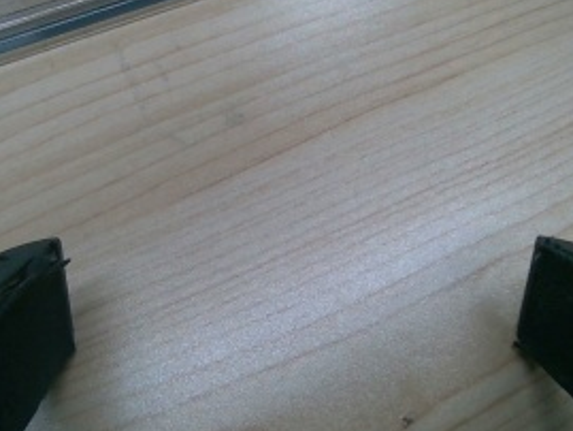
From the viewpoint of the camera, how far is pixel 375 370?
96mm

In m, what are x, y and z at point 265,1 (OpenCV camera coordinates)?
(-0.007, -0.067, 0.146)

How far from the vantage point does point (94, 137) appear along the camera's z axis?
119mm

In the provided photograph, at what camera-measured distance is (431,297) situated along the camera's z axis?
0.341 feet

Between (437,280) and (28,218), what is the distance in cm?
9.7

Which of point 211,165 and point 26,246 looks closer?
point 26,246

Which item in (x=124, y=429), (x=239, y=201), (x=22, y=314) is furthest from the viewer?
(x=239, y=201)

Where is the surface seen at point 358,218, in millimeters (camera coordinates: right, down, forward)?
(17, 1, 112)

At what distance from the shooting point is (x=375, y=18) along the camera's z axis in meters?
0.14

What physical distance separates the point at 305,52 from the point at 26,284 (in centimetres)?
10.1

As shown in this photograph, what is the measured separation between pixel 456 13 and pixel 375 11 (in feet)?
0.08

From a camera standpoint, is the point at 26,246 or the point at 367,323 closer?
the point at 26,246

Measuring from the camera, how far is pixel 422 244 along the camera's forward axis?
0.11 m

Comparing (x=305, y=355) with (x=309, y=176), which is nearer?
(x=305, y=355)

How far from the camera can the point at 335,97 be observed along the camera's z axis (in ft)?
0.42

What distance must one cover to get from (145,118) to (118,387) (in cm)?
6.9

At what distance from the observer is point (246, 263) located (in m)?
0.10

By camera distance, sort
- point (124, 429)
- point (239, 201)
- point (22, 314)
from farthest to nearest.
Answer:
1. point (239, 201)
2. point (124, 429)
3. point (22, 314)

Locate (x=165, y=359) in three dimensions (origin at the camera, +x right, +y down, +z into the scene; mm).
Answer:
(-25, 30, 94)

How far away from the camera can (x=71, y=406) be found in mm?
88

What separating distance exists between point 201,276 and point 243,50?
0.07 metres

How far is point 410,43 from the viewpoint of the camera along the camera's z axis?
14.0 cm

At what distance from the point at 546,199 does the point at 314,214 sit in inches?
2.23
